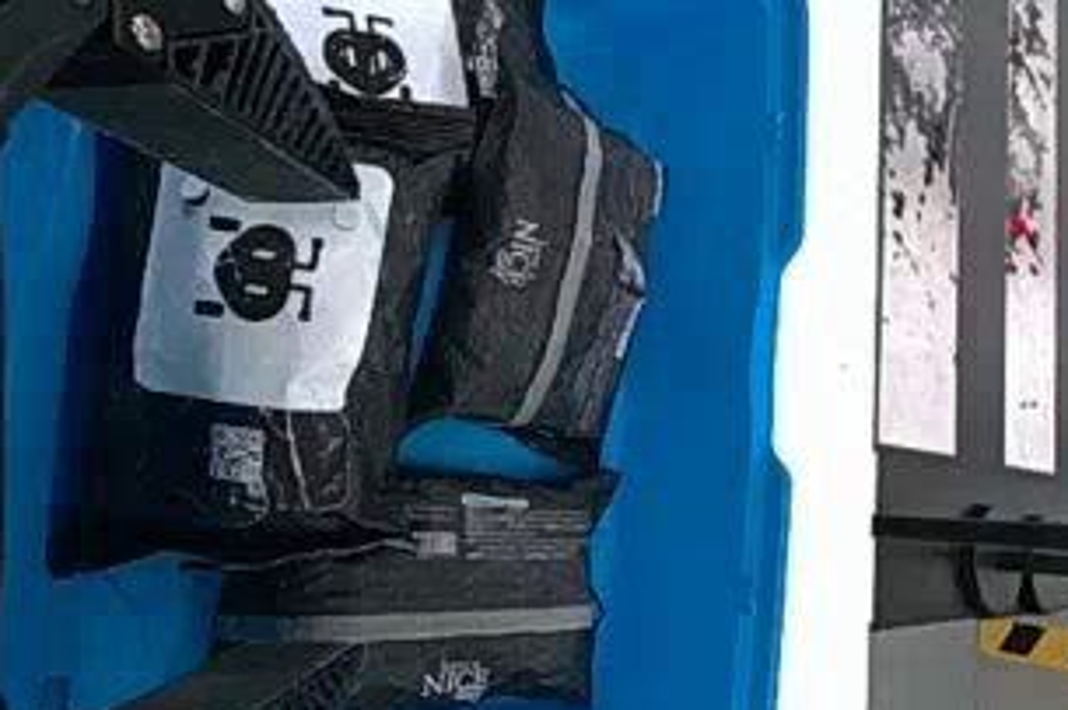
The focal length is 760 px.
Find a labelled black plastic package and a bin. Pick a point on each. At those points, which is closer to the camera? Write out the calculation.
Labelled black plastic package: pixel (562, 183), depth ≈ 24.5 cm
Bin: pixel (684, 71), depth ≈ 31.9 cm
Depths: 24.5 < 31.9
Closer to the camera: labelled black plastic package
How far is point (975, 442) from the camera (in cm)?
218.9
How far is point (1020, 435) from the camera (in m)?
2.394
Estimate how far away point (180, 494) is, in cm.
19.1
